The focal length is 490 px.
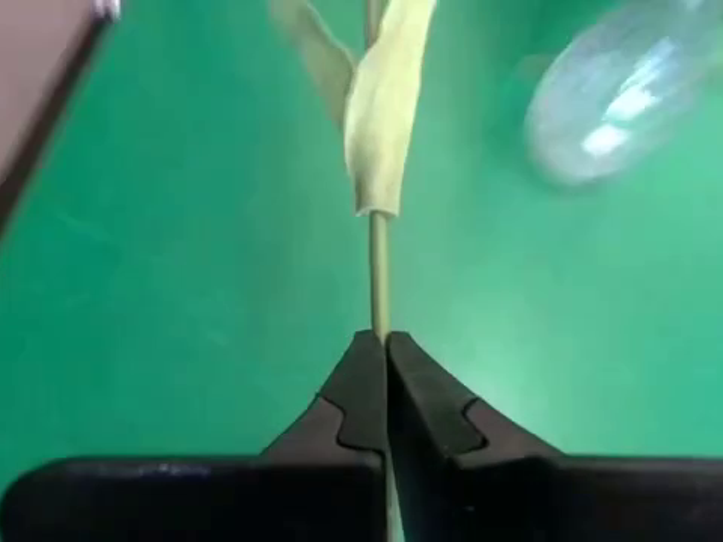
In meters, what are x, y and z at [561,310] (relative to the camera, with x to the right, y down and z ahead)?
(0.106, 0.021, 0.265)

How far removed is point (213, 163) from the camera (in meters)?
0.287

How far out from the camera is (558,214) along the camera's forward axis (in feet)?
0.948

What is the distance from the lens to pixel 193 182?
280 mm

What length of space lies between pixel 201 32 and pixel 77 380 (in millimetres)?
241

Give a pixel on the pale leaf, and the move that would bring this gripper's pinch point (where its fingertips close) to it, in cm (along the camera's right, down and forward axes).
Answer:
(386, 104), offset (0.1, -5.8, 0.7)

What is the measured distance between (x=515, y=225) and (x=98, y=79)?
0.278 metres

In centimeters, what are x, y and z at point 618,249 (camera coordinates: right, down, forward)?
(14.5, -1.2, 28.2)

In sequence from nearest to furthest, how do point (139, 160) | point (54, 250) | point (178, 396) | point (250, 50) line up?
1. point (178, 396)
2. point (54, 250)
3. point (139, 160)
4. point (250, 50)

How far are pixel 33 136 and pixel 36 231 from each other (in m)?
0.068

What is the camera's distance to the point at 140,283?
0.832 ft

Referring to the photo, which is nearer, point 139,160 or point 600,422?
point 600,422

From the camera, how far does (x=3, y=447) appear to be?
0.711 ft

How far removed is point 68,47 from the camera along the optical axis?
0.316 meters

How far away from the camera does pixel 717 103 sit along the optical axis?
0.332 meters

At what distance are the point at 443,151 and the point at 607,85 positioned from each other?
3.64 inches

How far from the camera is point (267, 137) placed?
29.7cm

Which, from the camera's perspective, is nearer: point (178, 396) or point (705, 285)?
point (178, 396)
